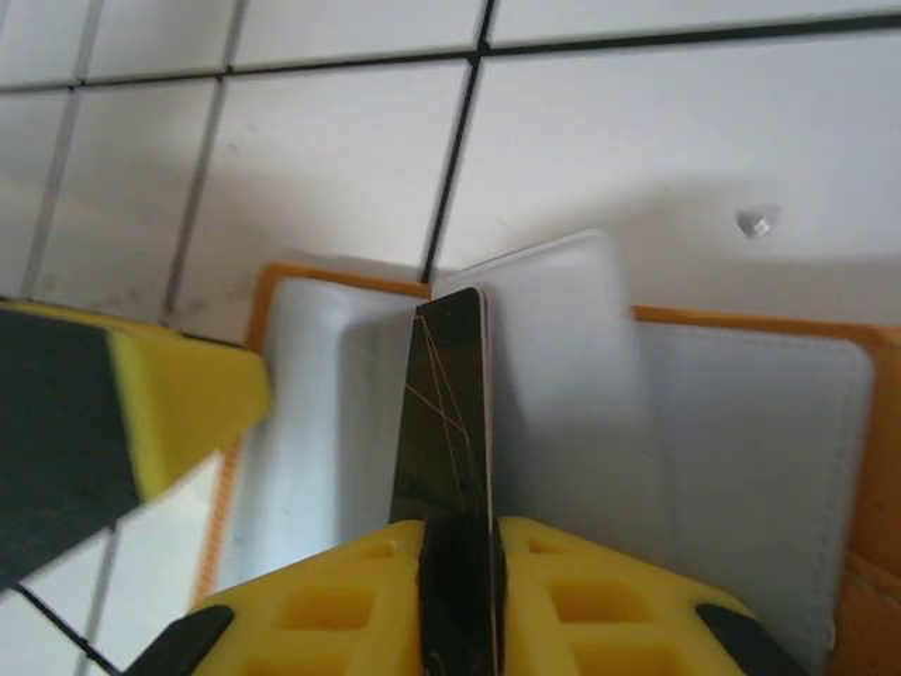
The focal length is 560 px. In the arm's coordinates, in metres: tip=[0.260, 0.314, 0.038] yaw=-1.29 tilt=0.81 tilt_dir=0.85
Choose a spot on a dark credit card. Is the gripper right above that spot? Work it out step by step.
Dark credit card: pixel (448, 409)
Spot straight below the gripper: (462, 549)
Gap right in the image ≈ -0.007 m
Gap up in the image ≈ 0.024 m
Image right, in the arm's axes = (cos(yaw), sin(yaw)) = (cos(-1.29), sin(-1.29)) = (0.277, -0.961)
Image up, in the arm's axes = (-sin(yaw), cos(yaw)) = (0.961, 0.277)
Move = gap right · image right + gap up · image up = -0.007 · (0.277, -0.961) + 0.024 · (0.961, 0.277) = (0.021, 0.013) m
New position = tip + move = (0.260, 0.314) + (0.021, 0.013) = (0.281, 0.327) m
Distance to move = √(0.021² + 0.013²) = 0.025 m
Lined up (within 0.02 m)? 0.025 ≥ 0.02, so no
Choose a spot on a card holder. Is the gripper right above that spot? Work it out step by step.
Card holder: pixel (760, 451)
Spot straight below the gripper: (462, 549)
Gap right in the image ≈ 0.045 m
Gap up in the image ≈ 0.015 m
Image right, in the arm's axes = (cos(yaw), sin(yaw)) = (cos(-1.29), sin(-1.29)) = (0.277, -0.961)
Image up, in the arm's axes = (-sin(yaw), cos(yaw)) = (0.961, 0.277)
Move = gap right · image right + gap up · image up = 0.045 · (0.277, -0.961) + 0.015 · (0.961, 0.277) = (0.027, -0.039) m
New position = tip + move = (0.260, 0.314) + (0.027, -0.039) = (0.287, 0.275) m
Distance to move = √(0.027² + (-0.039)²) = 0.047 m
Lined up (within 0.02 m)? 0.047 ≥ 0.02, so no
